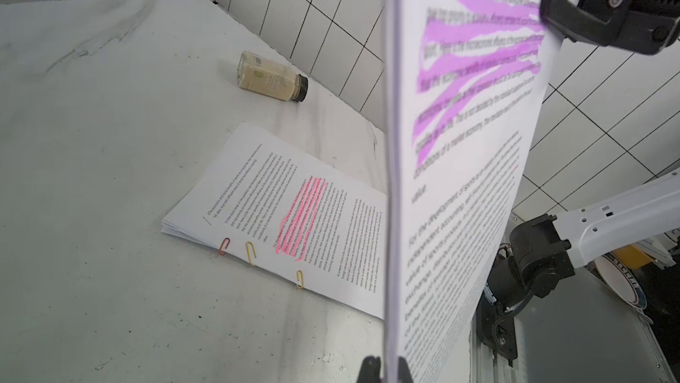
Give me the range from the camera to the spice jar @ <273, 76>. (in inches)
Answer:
Approximately 20.0 in.
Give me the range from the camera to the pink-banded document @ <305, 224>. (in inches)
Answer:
Approximately 15.9 in.
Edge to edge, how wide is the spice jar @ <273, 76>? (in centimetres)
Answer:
5.3 cm wide.
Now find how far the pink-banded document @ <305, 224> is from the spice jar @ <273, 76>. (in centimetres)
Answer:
Looks like 25.3 cm.
